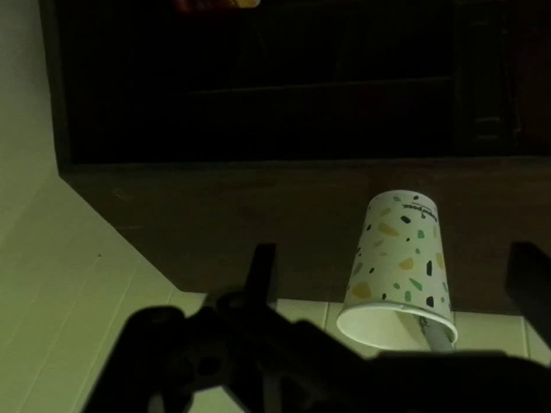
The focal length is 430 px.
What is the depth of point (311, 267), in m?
0.506
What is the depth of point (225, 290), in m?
0.605
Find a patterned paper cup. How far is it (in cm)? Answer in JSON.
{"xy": [396, 300], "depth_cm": 29.0}
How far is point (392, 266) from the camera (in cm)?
30.9
